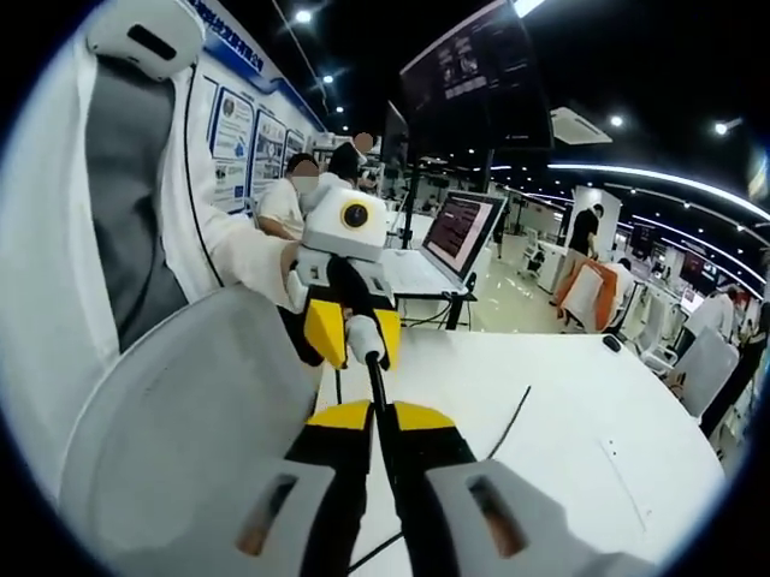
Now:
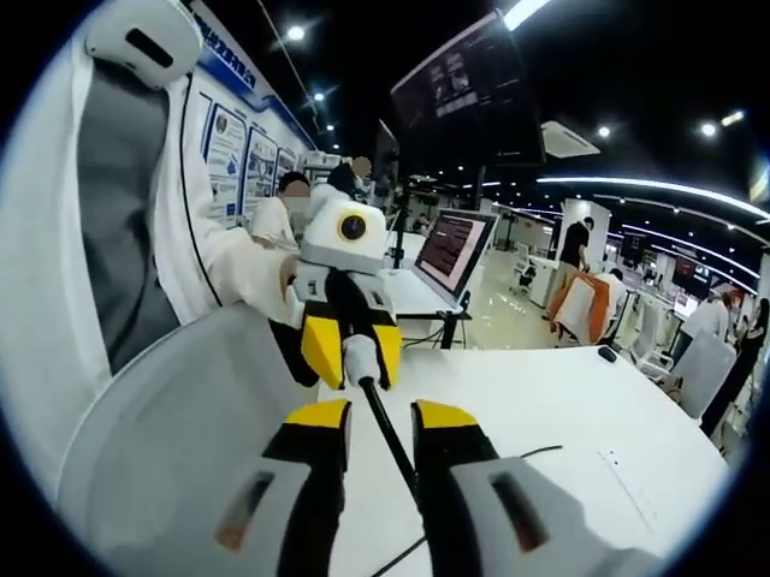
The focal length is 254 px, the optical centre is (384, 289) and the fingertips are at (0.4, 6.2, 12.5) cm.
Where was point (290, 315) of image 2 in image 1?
[292, 299]
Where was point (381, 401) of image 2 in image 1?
[382, 380]
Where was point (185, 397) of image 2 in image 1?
[191, 375]
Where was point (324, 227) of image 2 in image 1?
[326, 215]
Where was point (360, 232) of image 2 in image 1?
[362, 220]
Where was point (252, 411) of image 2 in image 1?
[257, 391]
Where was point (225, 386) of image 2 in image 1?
[230, 365]
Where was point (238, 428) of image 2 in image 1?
[245, 409]
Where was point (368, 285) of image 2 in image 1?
[368, 271]
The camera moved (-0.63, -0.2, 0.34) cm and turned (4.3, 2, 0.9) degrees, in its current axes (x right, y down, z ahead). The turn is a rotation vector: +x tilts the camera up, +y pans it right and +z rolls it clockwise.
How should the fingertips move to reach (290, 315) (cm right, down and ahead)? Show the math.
Same point in image 1: (292, 299)
Lens distortion: small
Without the rotation = (292, 299) rotated by (-4.3, -2, -0.9) degrees = (282, 320)
Parallax in x = 282 - 290 = -8 px, too small to triangulate
Depth ~ 17.9 cm
Right of the camera ~ -7.0 cm
Down from the camera ~ 2.0 cm
From the fingertips = (right, down, depth) - fingertips = (-7.0, 2.0, 17.9) - (0.4, 6.2, 12.5) = (-7.4, -4.2, 5.4) cm
Would the fingertips close on that exact spot? no
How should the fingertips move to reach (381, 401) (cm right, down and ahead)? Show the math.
Same point in image 1: (382, 380)
Lens distortion: small
Without the rotation = (382, 380) rotated by (-4.3, -2, -0.9) degrees = (375, 402)
Parallax in x = 375 - 381 = -6 px, too small to triangulate
Depth ~ 12.6 cm
Right of the camera ~ -0.2 cm
Down from the camera ~ 6.0 cm
From the fingertips = (right, down, depth) - fingertips = (-0.2, 6.0, 12.6) - (0.4, 6.2, 12.5) = (-0.6, -0.2, 0.1) cm
Would the fingertips close on that exact spot? yes
